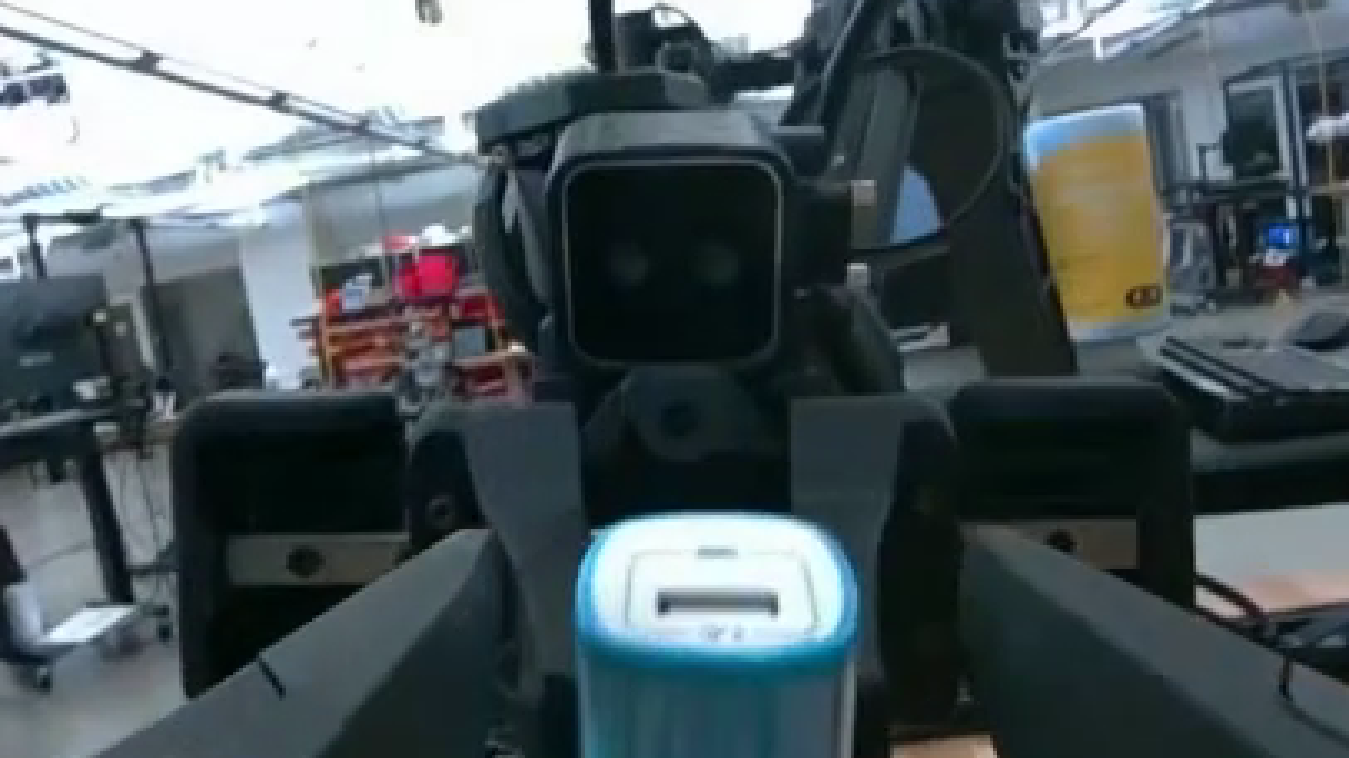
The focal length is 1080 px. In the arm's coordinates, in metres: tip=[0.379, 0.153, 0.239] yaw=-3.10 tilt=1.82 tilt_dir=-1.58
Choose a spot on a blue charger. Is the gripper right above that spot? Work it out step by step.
Blue charger: pixel (716, 623)
Where the gripper would land: (740, 567)
Error right in the picture ≈ -0.003 m
Error up in the picture ≈ -0.006 m
Picture right, in the arm's axes = (cos(yaw), sin(yaw)) = (cos(-3.10), sin(-3.10)) = (-0.999, -0.042)
Picture up, in the arm's axes = (-sin(yaw), cos(yaw)) = (0.042, -0.999)
Move = error right × picture right + error up × picture up = -0.003 × (-0.999, -0.042) + (-0.006) × (0.042, -0.999) = (0.003, 0.006) m
New position = tip + move = (0.379, 0.153) + (0.003, 0.006) = (0.382, 0.159) m
Length of the move = √(0.003² + 0.006²) = 0.007 m
Lined up (within 0.02 m)? 0.007 < 0.02, so yes
